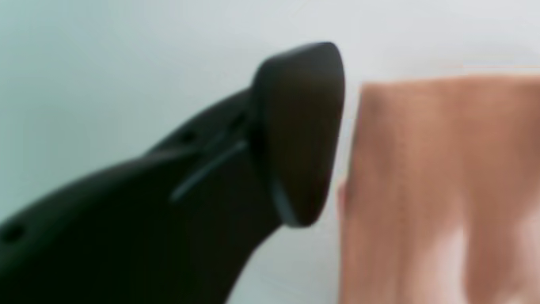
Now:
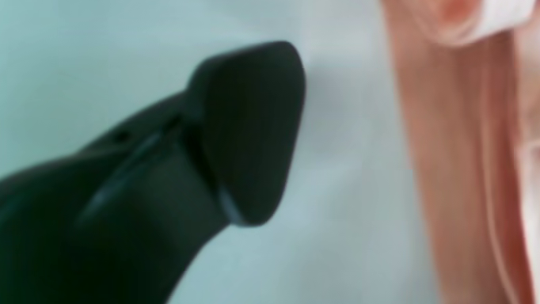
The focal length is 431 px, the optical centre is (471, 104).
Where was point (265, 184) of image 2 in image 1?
on the gripper
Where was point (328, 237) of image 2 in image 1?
out of view
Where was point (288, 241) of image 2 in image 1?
out of view
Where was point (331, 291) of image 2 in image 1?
out of view
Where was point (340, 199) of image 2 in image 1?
out of view
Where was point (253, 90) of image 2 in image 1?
on the gripper
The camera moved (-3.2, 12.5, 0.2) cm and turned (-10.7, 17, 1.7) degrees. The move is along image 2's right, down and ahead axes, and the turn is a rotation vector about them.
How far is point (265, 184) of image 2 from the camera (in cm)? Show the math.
In image 1: it moves with the camera, so can't triangulate
Depth by eye: about 8.8 cm
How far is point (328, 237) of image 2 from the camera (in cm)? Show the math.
In image 1: out of view, so can't triangulate
Depth by eye: about 12.5 cm
